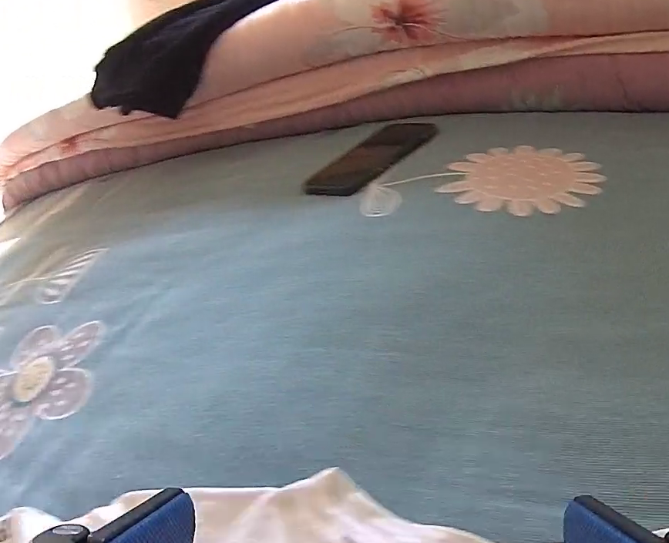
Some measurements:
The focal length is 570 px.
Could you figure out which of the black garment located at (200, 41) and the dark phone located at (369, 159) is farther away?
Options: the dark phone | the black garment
the black garment
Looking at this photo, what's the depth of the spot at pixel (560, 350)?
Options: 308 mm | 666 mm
308 mm
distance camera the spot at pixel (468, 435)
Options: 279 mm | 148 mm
279 mm
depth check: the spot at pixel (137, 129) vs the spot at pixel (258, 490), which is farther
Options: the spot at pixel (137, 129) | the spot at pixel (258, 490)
the spot at pixel (137, 129)
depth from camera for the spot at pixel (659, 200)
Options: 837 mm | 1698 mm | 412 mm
412 mm
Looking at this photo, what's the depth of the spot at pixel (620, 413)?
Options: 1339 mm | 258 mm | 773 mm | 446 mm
258 mm
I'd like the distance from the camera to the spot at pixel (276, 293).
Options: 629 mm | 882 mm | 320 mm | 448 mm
448 mm
